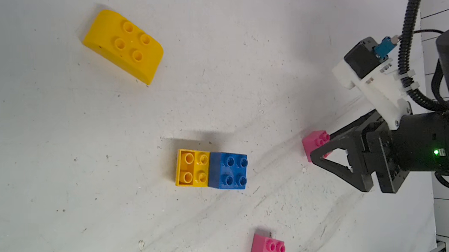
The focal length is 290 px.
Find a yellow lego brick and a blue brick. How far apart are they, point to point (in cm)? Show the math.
Yellow lego brick: at (126, 45), depth: about 23.8 cm
Blue brick: at (229, 165), depth: about 26.8 cm
Offset across the image: about 12.9 cm
Depth offset = 26.8 - 23.8 = 3.0 cm
Distance = sqrt(offset across the image^2 + depth offset^2) = sqrt(12.9^2 + 3.0^2) = 13.2 cm
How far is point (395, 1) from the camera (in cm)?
61.9
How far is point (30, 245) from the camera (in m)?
0.21
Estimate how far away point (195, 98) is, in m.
0.30
